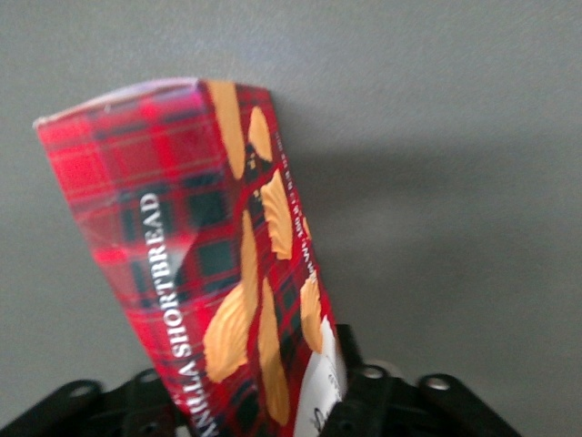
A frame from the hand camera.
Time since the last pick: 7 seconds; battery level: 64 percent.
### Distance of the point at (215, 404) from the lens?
around 9.2 centimeters

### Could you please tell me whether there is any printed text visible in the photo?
Yes, there is.

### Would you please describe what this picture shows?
A red tartan package of vanilla shortbread with pictures of biscuits on it is held by black gripper fingers in front of a plain grey surface.

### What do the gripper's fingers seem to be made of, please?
Black plastic, with metal screws

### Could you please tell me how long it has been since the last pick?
7 seconds

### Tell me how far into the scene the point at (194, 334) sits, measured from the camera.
around 8.7 centimeters

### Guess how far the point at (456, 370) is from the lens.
around 19.8 centimeters

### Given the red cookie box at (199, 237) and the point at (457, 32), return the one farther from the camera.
the point at (457, 32)

